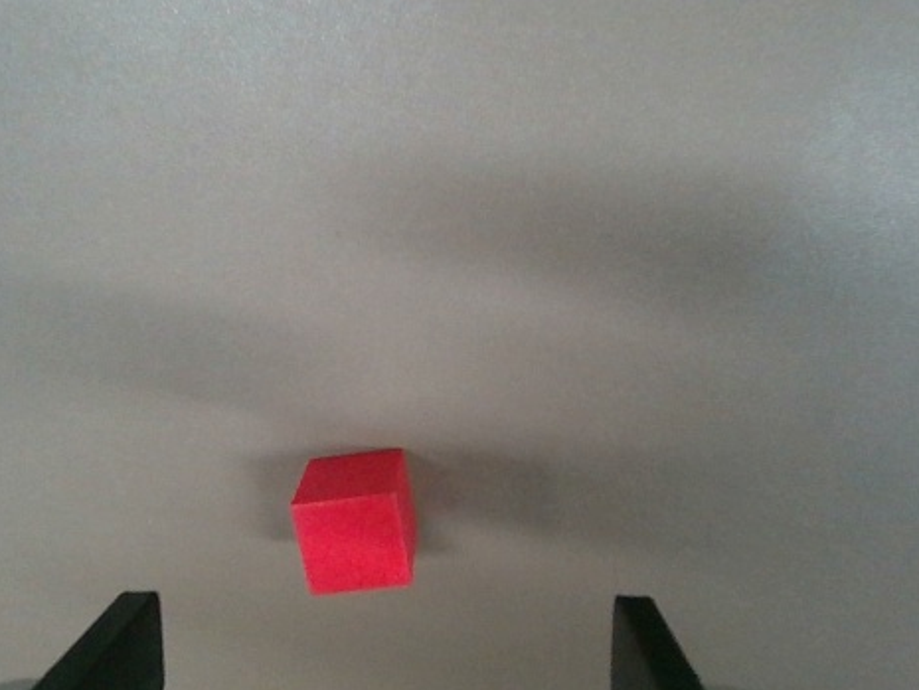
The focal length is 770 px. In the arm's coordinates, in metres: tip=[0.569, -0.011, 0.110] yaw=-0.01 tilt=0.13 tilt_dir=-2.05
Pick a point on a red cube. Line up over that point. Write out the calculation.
Red cube: pixel (354, 503)
Going straight down, the gripper lands at: (425, 469)
Offset right in the picture ≈ -0.019 m
Offset up in the picture ≈ 0.002 m
Picture right, in the arm's axes = (cos(yaw), sin(yaw)) = (cos(-0.01), sin(-0.01)) = (1.000, -0.010)
Picture up, in the arm's axes = (-sin(yaw), cos(yaw)) = (0.010, 1.000)
Move = offset right × picture right + offset up × picture up = -0.019 × (1.000, -0.010) + 0.002 × (0.010, 1.000) = (-0.019, 0.002) m
Goal = tip + move = (0.569, -0.011) + (-0.019, 0.002) = (0.550, -0.009) m
Length of the move = √((-0.019)² + 0.002²) = 0.019 m
Already lined up (within 0.02 m)? 0.019 < 0.02, so yes
